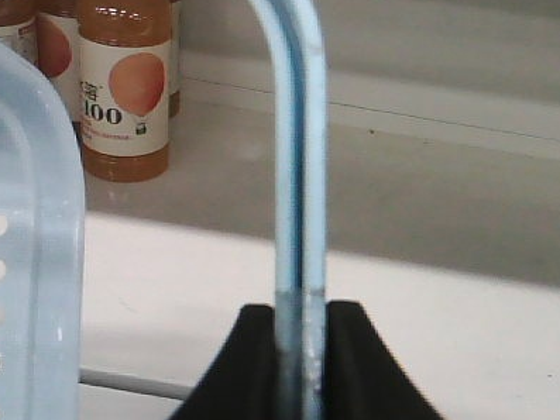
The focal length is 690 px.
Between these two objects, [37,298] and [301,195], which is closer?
[301,195]

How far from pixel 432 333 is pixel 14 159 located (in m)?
0.284

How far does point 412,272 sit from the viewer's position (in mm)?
460

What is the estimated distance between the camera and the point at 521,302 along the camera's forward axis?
1.447 feet

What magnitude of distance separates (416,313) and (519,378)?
2.74 inches

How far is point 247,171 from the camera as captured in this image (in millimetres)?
568

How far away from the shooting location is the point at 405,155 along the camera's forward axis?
60.4cm

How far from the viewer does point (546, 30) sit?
0.598 metres

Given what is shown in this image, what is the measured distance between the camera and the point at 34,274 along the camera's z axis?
20.2 centimetres

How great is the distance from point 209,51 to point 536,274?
0.357 m

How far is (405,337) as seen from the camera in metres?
0.403

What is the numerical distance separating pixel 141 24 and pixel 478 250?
28.2 centimetres

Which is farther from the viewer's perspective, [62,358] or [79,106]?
[79,106]

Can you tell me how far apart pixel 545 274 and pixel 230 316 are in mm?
216

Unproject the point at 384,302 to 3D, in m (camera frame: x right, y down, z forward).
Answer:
(0.065, 0.057, 0.431)

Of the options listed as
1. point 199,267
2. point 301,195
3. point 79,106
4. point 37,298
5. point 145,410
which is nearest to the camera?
point 301,195

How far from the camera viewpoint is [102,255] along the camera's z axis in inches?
17.99

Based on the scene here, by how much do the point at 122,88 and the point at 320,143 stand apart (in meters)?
0.412

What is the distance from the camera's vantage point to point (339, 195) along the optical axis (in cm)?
53.9

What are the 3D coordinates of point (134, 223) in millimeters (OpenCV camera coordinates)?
(-100, 9, 489)

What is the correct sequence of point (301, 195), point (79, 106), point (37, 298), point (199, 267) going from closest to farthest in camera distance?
point (301, 195) < point (37, 298) < point (199, 267) < point (79, 106)

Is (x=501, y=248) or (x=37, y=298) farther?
(x=501, y=248)

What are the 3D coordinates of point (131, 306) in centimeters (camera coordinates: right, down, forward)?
(-8.6, 5.6, 41.7)
